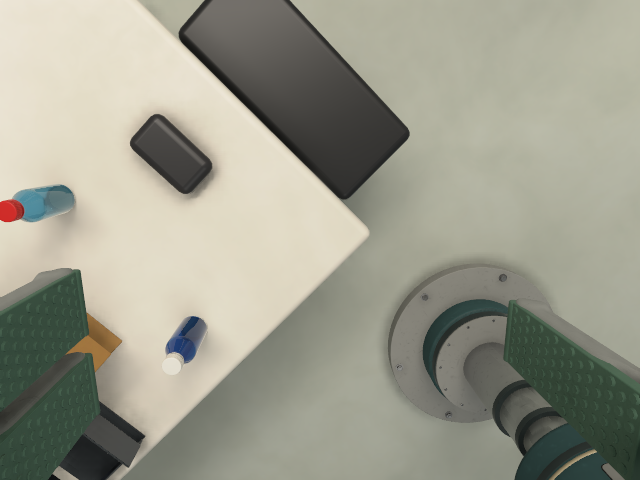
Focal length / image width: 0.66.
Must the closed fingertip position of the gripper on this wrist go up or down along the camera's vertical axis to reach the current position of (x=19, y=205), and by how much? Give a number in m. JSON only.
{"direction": "up", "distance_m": 0.076}

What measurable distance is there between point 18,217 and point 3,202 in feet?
0.068

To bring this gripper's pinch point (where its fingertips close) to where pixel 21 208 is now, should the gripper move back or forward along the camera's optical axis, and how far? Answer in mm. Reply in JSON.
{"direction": "forward", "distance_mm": 307}

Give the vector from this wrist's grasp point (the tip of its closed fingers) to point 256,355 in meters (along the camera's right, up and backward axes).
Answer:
(-0.207, -0.350, -1.275)

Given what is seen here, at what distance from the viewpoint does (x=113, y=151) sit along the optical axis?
0.566 m

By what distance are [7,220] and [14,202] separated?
0.021 meters

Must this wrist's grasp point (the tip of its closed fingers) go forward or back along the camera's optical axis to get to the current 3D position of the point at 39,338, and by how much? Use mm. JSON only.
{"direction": "back", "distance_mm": 36}

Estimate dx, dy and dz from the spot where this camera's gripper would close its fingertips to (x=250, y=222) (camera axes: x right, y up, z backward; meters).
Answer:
(-0.089, 0.062, -0.423)

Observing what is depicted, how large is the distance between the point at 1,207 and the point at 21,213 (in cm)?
1.9

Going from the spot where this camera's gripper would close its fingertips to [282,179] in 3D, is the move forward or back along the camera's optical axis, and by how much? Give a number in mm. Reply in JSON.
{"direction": "forward", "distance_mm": 411}

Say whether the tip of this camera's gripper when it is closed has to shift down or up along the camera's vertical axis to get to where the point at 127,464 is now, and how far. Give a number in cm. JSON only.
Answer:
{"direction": "down", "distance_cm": 27.4}

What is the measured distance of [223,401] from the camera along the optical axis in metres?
1.480

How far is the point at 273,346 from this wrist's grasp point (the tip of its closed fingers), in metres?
1.317

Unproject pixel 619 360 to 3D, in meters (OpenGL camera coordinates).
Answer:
(0.086, -0.035, -0.124)

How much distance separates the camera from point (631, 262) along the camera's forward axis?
1425mm

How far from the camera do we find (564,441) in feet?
2.645

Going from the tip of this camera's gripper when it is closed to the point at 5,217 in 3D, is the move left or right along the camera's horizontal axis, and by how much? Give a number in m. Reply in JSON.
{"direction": "left", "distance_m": 0.337}

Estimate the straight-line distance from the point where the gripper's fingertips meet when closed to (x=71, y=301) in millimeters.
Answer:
85

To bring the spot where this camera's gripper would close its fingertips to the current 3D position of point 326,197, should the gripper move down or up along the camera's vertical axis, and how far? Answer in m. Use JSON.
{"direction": "up", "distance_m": 0.097}

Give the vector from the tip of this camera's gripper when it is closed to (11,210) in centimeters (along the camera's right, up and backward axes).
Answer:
(-33.0, 7.0, -29.8)
